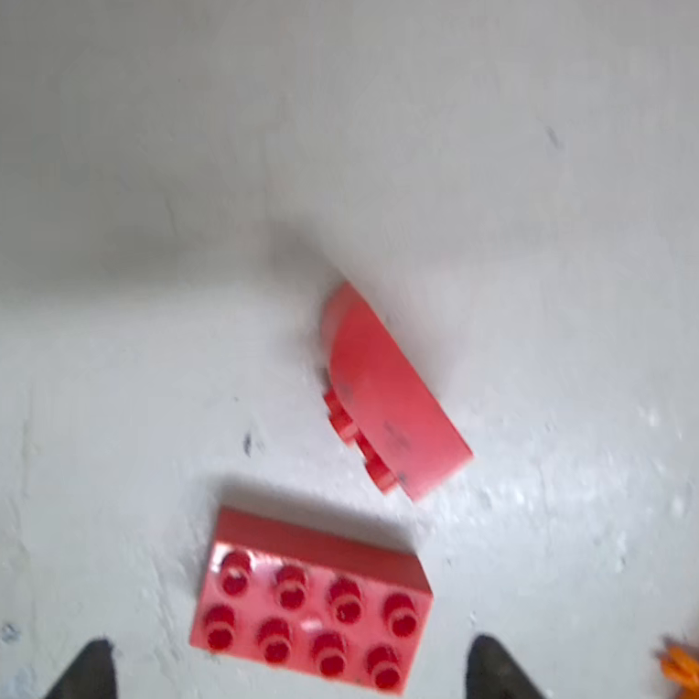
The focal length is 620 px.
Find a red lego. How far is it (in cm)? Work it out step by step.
Pixel: (315, 603)
Opposite edges: (206, 577), (423, 630)
Span in pixels = sqrt((423 - 206)^2 + (630 - 577)^2) = 223 px
Real span ≈ 6.3 cm
Depth = focal length * real span / span in pixels = 620 * 6.3 / 223 = 17.5 cm
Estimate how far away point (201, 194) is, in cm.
17.1
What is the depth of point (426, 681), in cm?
19.9
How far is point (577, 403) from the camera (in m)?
0.184
